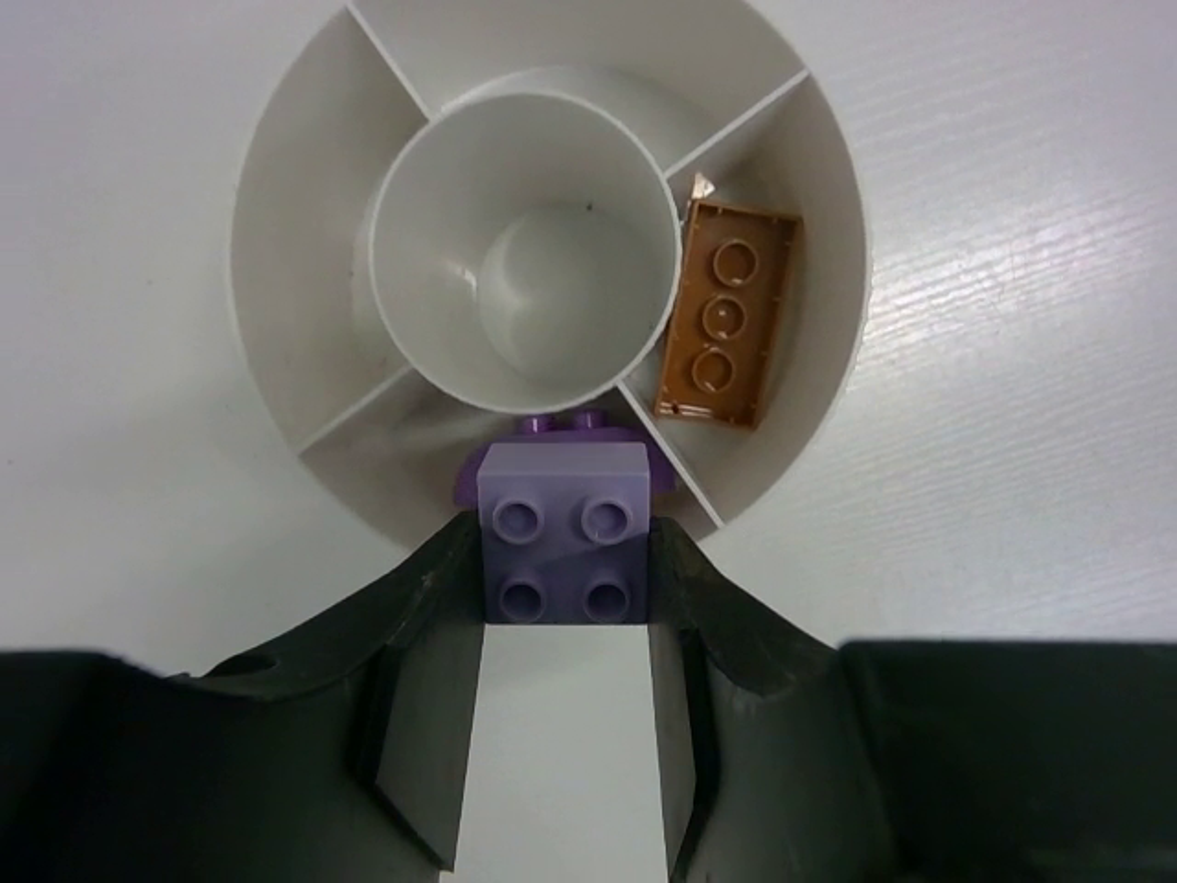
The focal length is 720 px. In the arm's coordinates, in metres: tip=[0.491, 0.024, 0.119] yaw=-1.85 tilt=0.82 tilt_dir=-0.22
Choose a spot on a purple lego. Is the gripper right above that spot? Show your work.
Purple lego: at (561, 506)
Spot straight below the gripper: (565, 530)
Error right in the image ≈ 0.001 m
Error up in the image ≈ 0.008 m
Image right, in the arm's axes = (cos(yaw), sin(yaw)) = (cos(-1.85), sin(-1.85)) = (-0.276, -0.961)
Image up, in the arm's axes = (-sin(yaw), cos(yaw)) = (0.961, -0.276)
Move = error right × image right + error up × image up = 0.001 × (-0.276, -0.961) + 0.008 × (0.961, -0.276) = (0.007, -0.003) m
New position = tip + move = (0.491, 0.024) + (0.007, -0.003) = (0.498, 0.021) m
Length of the move = √(0.007² + (-0.003)²) = 0.008 m
Lined up (within 0.02 m)? 0.008 < 0.02, so yes
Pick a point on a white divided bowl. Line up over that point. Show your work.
White divided bowl: at (468, 175)
Spot straight below the gripper: (565, 530)
Error right in the image ≈ -0.024 m
Error up in the image ≈ 0.080 m
Image right, in the arm's axes = (cos(yaw), sin(yaw)) = (cos(-1.85), sin(-1.85)) = (-0.276, -0.961)
Image up, in the arm's axes = (-sin(yaw), cos(yaw)) = (0.961, -0.276)
Move = error right × image right + error up × image up = -0.024 × (-0.276, -0.961) + 0.080 × (0.961, -0.276) = (0.084, 0.001) m
New position = tip + move = (0.491, 0.024) + (0.084, 0.001) = (0.575, 0.025) m
Length of the move = √(0.084² + 0.001²) = 0.084 m
Lined up to begin with (within 0.02 m)? 0.084 ≥ 0.02, so no
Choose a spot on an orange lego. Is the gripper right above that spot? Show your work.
Orange lego: at (738, 262)
Spot straight below the gripper: (565, 530)
Error right in the image ≈ 0.043 m
Error up in the image ≈ 0.067 m
Image right, in the arm's axes = (cos(yaw), sin(yaw)) = (cos(-1.85), sin(-1.85)) = (-0.276, -0.961)
Image up, in the arm's axes = (-sin(yaw), cos(yaw)) = (0.961, -0.276)
Move = error right × image right + error up × image up = 0.043 × (-0.276, -0.961) + 0.067 × (0.961, -0.276) = (0.053, -0.060) m
New position = tip + move = (0.491, 0.024) + (0.053, -0.060) = (0.544, -0.036) m
Length of the move = √(0.053² + (-0.060)²) = 0.080 m
Lined up (within 0.02 m)? 0.080 ≥ 0.02, so no
